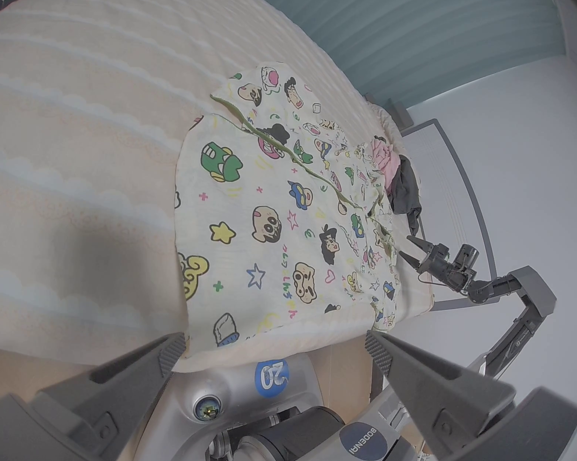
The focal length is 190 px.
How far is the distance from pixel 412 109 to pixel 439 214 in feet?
3.707

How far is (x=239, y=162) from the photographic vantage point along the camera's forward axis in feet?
0.666

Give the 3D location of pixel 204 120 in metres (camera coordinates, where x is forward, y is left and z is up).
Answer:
(0.185, 0.090, 0.123)

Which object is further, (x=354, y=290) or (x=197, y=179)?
(x=354, y=290)

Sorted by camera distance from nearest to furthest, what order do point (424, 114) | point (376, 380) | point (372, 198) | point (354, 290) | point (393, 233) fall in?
point (354, 290)
point (372, 198)
point (393, 233)
point (376, 380)
point (424, 114)

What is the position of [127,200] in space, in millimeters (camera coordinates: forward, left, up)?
(117, 121, 24)

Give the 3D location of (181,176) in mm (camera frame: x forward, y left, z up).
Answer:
(155, 95, 50)

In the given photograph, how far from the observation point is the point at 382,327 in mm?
370

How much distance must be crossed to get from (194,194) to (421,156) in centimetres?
182.2

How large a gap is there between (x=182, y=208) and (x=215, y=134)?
0.320ft

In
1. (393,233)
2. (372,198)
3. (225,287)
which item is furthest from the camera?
(393,233)

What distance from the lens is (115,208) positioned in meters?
0.109

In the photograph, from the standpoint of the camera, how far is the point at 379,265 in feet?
1.385

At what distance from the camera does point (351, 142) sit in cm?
56.5

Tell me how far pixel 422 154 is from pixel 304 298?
1.768 m

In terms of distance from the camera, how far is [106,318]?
0.088 m

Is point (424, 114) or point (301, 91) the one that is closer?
point (301, 91)

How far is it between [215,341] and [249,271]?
6.9 centimetres

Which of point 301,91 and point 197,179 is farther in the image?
point 301,91

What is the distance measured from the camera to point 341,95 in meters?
0.720

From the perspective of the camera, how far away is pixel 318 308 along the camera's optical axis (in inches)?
8.81

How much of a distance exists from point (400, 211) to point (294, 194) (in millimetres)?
641

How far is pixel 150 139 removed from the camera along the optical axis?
0.140m
